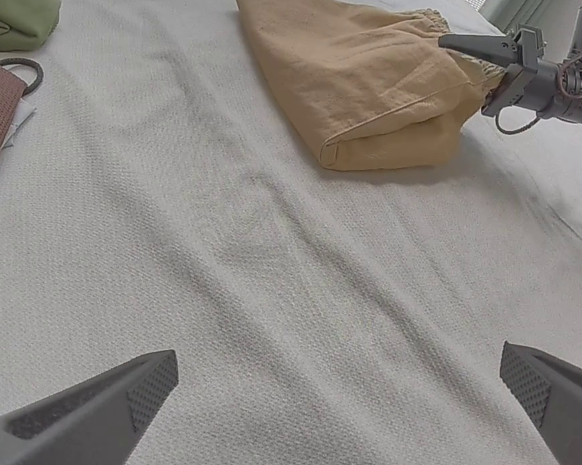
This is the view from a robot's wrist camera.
How far is the spot at pixel (388,159) from me, looking through this camera?
Answer:
About 26.0 cm.
is the spot at pixel (520,137) nearer to camera compared to the spot at pixel (292,95)
Yes or no?
Answer:
No.
depth of the spot at pixel (490,406)
Answer:
About 18.2 cm.
How far back from the lens is the spot at pixel (147,212)?
Answer:
About 18.3 cm.
How far does the spot at pixel (72,245) lie from the point of view of this shot?
Answer:
About 15.8 cm.
What's the range from the camera to the spot at pixel (13,207)?
Answer:
About 15.5 cm.
